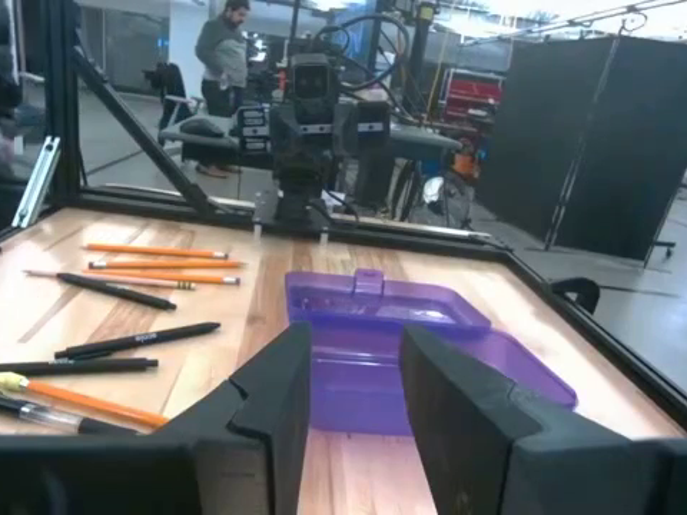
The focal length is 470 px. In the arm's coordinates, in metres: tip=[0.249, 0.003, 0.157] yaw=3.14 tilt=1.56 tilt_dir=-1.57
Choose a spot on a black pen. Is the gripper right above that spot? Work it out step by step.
Black pen: at (98, 349)
Spot straight below the gripper: below the image
Gap right in the image ≈ -0.163 m
Gap up in the image ≈ 0.242 m
Image right, in the arm's axes = (cos(yaw), sin(yaw)) = (cos(3.14), sin(3.14)) = (-1.000, 0.002)
Image up, in the arm's axes = (-sin(yaw), cos(yaw)) = (-0.002, -1.000)
Move = gap right * image right + gap up * image up = -0.163 * (-1.000, 0.002) + 0.242 * (-0.002, -1.000) = (0.163, -0.242) m
New position = tip + move = (0.249, 0.003) + (0.163, -0.242) = (0.412, -0.239) m
Distance to move = sqrt(0.163^2 + (-0.242)^2) = 0.292 m
Lined up (within 0.02 m)? 0.292 >= 0.02, so no
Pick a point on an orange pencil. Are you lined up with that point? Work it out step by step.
Orange pencil: at (12, 381)
Spot straight below the gripper: below the image
Gap right in the image ≈ -0.200 m
Gap up in the image ≈ 0.185 m
Image right, in the arm's axes = (cos(yaw), sin(yaw)) = (cos(3.14), sin(3.14)) = (-1.000, 0.002)
Image up, in the arm's axes = (-sin(yaw), cos(yaw)) = (-0.002, -1.000)
Move = gap right * image right + gap up * image up = -0.200 * (-1.000, 0.002) + 0.185 * (-0.002, -1.000) = (0.200, -0.185) m
New position = tip + move = (0.249, 0.003) + (0.200, -0.185) = (0.449, -0.182) m
Distance to move = sqrt(0.200^2 + (-0.185)^2) = 0.272 m
Lined up (within 0.02 m)? 0.272 >= 0.02, so no
